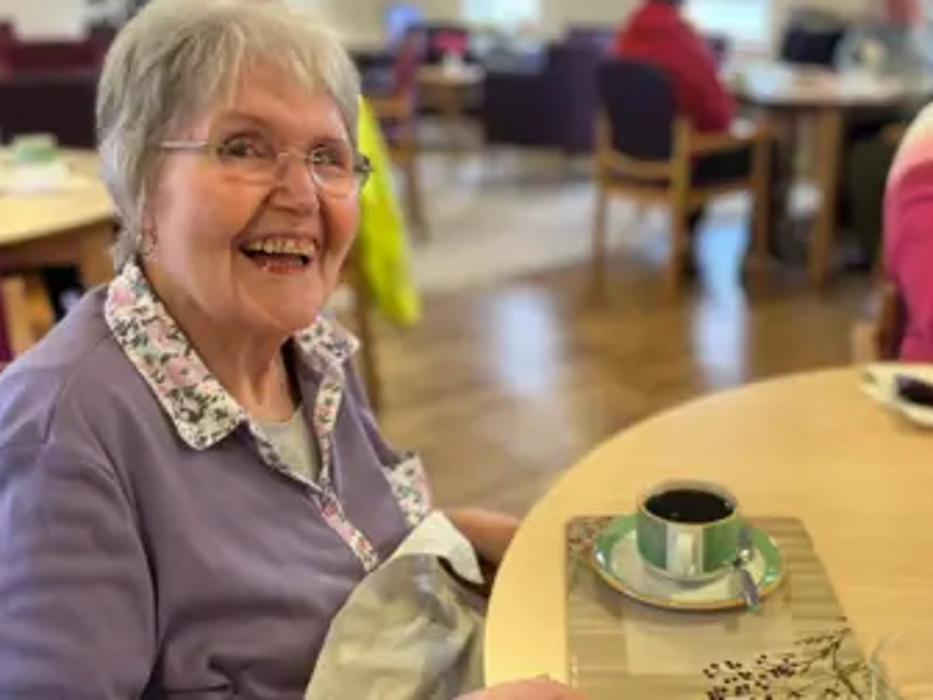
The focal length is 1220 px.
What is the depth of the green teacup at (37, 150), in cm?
300.6
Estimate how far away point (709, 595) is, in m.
1.076
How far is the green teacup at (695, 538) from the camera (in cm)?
107.7
